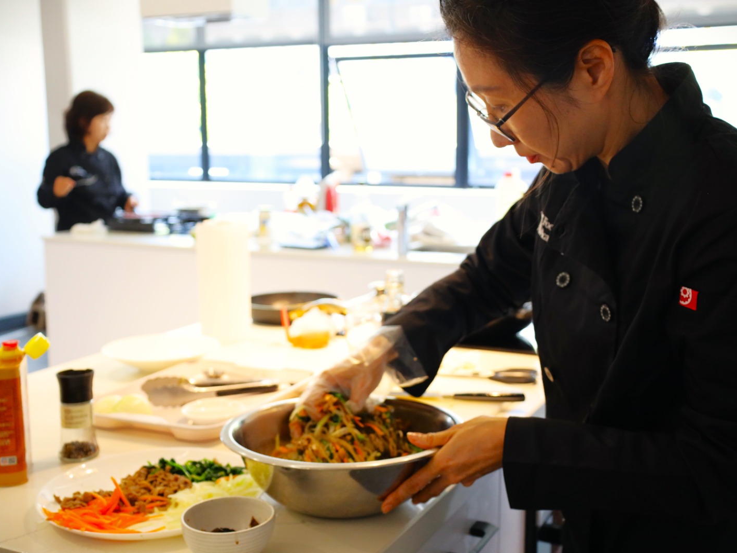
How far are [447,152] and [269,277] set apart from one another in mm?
3937

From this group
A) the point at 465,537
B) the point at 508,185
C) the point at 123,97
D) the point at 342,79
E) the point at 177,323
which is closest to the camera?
the point at 465,537

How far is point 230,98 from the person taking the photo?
8.23m

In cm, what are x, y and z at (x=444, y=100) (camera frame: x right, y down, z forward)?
(73, -168, 733)

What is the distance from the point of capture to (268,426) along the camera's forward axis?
118cm

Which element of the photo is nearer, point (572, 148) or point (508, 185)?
point (572, 148)

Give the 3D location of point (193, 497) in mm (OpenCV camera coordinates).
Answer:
(-245, 308, 1081)

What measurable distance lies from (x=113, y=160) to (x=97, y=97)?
0.53m

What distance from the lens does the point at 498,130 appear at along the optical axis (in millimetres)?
1055

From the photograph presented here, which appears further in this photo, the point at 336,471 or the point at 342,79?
the point at 342,79

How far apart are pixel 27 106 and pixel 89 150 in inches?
56.8

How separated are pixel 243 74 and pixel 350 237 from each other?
15.0 ft

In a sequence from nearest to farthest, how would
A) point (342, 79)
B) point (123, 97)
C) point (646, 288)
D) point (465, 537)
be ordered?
1. point (646, 288)
2. point (465, 537)
3. point (123, 97)
4. point (342, 79)

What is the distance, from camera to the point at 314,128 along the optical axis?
797 cm

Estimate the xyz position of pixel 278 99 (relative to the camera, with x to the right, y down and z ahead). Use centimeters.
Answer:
(-94, -184, 806)

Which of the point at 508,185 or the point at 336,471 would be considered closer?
the point at 336,471

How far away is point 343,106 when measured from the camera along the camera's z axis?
305 inches

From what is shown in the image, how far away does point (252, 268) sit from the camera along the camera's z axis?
3.98m

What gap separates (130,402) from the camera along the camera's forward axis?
1.40 metres

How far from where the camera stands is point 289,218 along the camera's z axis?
13.8 ft

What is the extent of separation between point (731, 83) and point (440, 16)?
224 inches

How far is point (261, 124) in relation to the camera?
8256mm

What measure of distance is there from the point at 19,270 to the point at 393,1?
13.1 ft
